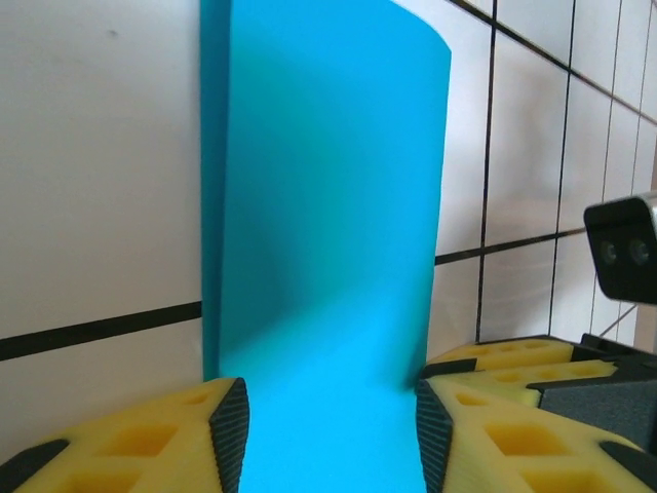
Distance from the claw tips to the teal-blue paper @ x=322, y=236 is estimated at 4.5 cm.
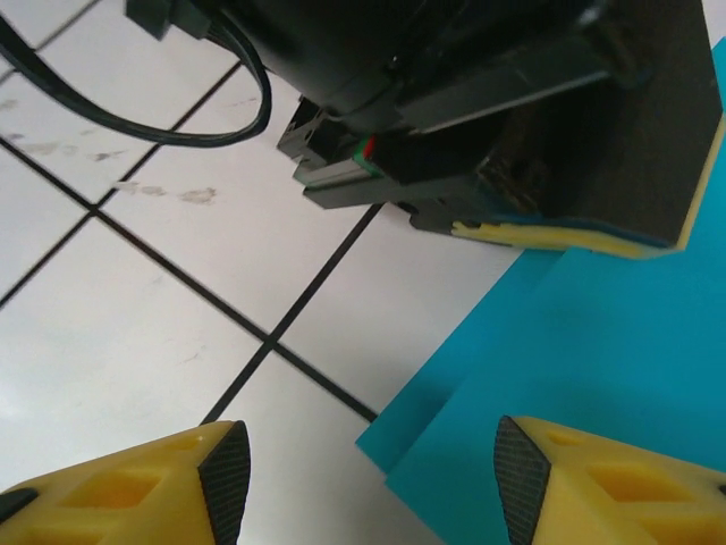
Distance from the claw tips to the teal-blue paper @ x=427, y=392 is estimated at 6.0 cm.
